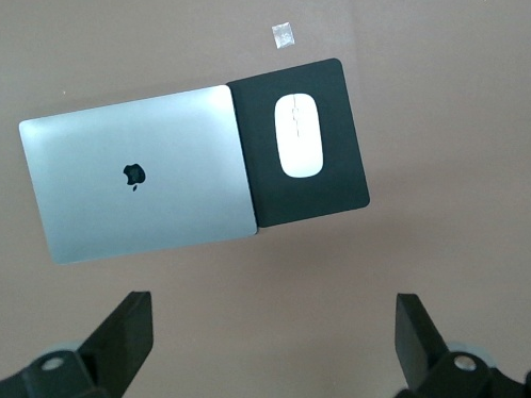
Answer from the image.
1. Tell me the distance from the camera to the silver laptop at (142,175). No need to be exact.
~562 mm
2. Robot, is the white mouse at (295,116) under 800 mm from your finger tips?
yes
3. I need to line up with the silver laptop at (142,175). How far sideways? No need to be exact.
206 mm to the left
